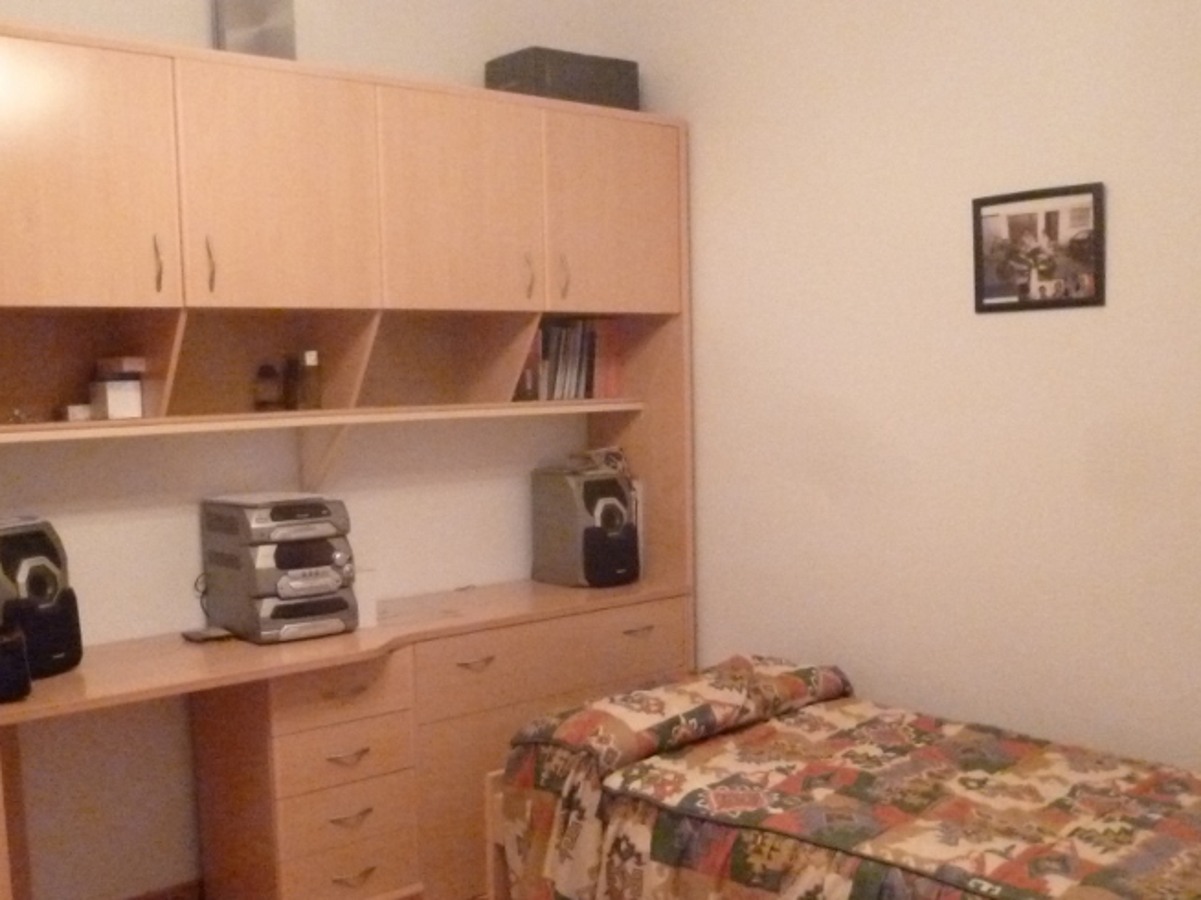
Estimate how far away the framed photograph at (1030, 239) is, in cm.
296.6
